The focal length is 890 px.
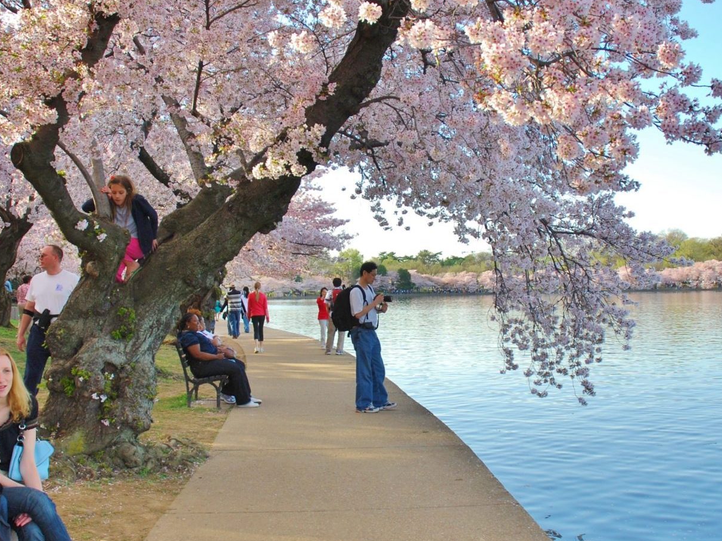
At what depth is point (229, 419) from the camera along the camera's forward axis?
10952 millimetres

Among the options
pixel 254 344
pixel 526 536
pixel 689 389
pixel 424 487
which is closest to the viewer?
pixel 526 536

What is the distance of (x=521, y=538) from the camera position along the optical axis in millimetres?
5635

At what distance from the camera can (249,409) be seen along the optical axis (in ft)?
38.9

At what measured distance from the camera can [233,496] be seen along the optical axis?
6901 mm

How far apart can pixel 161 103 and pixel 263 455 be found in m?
7.72

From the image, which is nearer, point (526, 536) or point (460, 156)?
point (526, 536)

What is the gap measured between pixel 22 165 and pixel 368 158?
4.79 meters

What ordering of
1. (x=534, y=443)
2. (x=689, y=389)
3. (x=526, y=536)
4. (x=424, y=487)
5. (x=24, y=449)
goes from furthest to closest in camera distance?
(x=689, y=389) → (x=534, y=443) → (x=424, y=487) → (x=526, y=536) → (x=24, y=449)

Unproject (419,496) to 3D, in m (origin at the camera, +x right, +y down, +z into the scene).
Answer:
(0.45, 1.75, 6.79)

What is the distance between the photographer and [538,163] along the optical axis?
1097 cm

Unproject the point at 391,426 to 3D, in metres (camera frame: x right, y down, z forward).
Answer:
(0.36, 1.81, 10.18)

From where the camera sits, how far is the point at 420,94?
9610 millimetres

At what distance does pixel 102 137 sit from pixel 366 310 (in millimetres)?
8033

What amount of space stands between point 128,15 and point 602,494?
663 cm

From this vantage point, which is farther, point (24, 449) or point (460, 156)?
point (460, 156)

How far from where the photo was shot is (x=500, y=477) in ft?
31.4

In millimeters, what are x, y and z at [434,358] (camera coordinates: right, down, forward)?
(2052, 2458, 24523)

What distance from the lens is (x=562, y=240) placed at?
34.3 ft

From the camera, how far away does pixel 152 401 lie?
26.9ft

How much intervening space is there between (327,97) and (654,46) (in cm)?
333

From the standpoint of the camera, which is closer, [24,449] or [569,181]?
[24,449]

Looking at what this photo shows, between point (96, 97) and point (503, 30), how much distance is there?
472 centimetres
